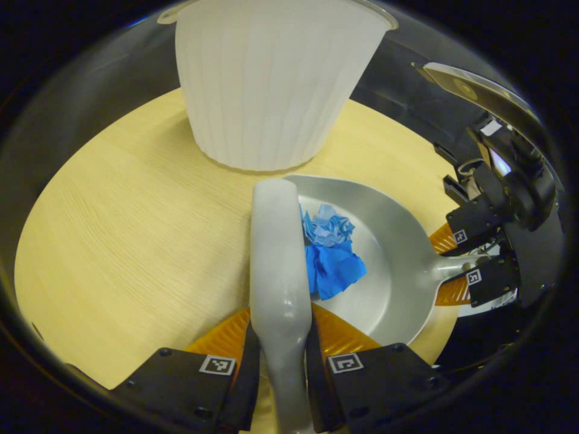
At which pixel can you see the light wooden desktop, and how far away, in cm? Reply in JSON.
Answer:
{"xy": [135, 229], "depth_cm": 19.2}

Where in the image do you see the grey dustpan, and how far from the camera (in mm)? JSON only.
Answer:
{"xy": [397, 265], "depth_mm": 209}

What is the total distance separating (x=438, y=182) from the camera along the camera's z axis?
1.189ft

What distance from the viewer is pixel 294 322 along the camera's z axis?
101mm

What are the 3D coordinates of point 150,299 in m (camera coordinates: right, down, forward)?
(-0.156, 0.106, 0.157)

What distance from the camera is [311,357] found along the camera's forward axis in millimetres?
74

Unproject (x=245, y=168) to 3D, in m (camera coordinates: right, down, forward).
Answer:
(-0.059, -0.075, 0.248)

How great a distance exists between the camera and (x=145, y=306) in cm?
15.1

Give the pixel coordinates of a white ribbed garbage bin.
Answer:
(268, 79)

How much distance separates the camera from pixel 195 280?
18.3 cm

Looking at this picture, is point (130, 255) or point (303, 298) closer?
point (303, 298)

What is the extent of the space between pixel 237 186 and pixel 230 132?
3.46 inches

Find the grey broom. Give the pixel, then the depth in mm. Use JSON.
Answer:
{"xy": [278, 265], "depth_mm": 121}

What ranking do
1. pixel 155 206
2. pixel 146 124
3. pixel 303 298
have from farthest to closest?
pixel 146 124, pixel 155 206, pixel 303 298

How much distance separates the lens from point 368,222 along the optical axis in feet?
0.770

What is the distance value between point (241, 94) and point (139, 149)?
266mm

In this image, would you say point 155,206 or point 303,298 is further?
point 155,206

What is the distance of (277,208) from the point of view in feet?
0.477

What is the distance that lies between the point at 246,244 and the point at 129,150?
0.317m

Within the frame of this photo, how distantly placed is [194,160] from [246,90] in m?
0.174

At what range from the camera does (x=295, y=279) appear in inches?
4.63
